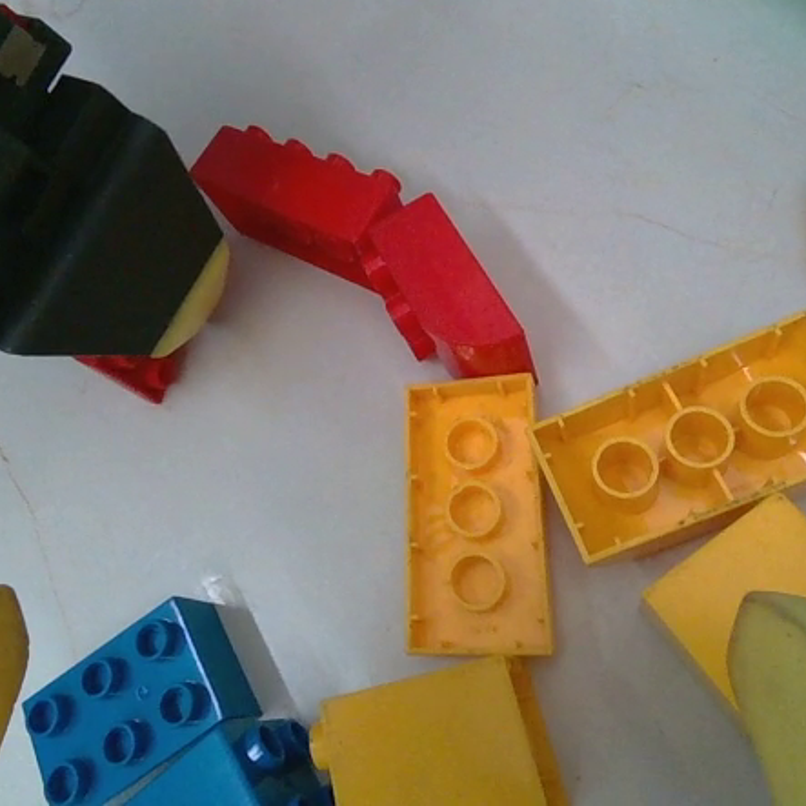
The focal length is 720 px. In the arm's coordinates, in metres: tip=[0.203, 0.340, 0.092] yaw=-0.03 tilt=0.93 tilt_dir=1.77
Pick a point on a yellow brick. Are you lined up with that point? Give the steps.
Yellow brick: at (477, 579)
Where the gripper would land if lowered vertically: (469, 651)
Error right in the picture ≈ 0.003 m
Error up in the picture ≈ 0.015 m
Picture right, in the arm's axes = (cos(yaw), sin(yaw)) = (cos(-0.03), sin(-0.03)) = (1.000, -0.030)
Picture up, in the arm's axes = (-sin(yaw), cos(yaw)) = (0.030, 1.000)
Move = error right × picture right + error up × picture up = 0.003 × (1.000, -0.030) + 0.015 × (0.030, 1.000) = (0.003, 0.015) m
Target = tip + move = (0.203, 0.340) + (0.003, 0.015) = (0.206, 0.355) m
Length of the move = √(0.003² + 0.015²) = 0.015 m
Lined up (within 0.02 m)? 0.015 < 0.02, so yes
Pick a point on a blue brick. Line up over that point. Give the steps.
Blue brick: at (146, 695)
Where the gripper would land if lowered vertically: (469, 651)
Error right in the picture ≈ -0.075 m
Error up in the picture ≈ -0.009 m
Picture right, in the arm's axes = (cos(yaw), sin(yaw)) = (cos(-0.03), sin(-0.03)) = (1.000, -0.030)
Picture up, in the arm's axes = (-sin(yaw), cos(yaw)) = (0.030, 1.000)
Move = error right × picture right + error up × picture up = -0.075 × (1.000, -0.030) + (-0.009) × (0.030, 1.000) = (-0.075, -0.007) m
Target = tip + move = (0.203, 0.340) + (-0.075, -0.007) = (0.128, 0.333) m
Length of the move = √((-0.075)² + (-0.007)²) = 0.075 m
Already lined up (within 0.02 m)? 0.075 ≥ 0.02, so no
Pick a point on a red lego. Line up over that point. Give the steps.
Red lego: at (304, 204)
Where the gripper would land if lowered vertically: (469, 651)
Error right in the picture ≈ -0.034 m
Error up in the picture ≈ 0.111 m
Picture right, in the arm's axes = (cos(yaw), sin(yaw)) = (cos(-0.03), sin(-0.03)) = (1.000, -0.030)
Picture up, in the arm's axes = (-sin(yaw), cos(yaw)) = (0.030, 1.000)
Move = error right × picture right + error up × picture up = -0.034 × (1.000, -0.030) + 0.111 × (0.030, 1.000) = (-0.031, 0.112) m
Target = tip + move = (0.203, 0.340) + (-0.031, 0.112) = (0.172, 0.452) m
Length of the move = √((-0.031)² + 0.112²) = 0.116 m
Already lined up (within 0.02 m)? 0.116 ≥ 0.02, so no
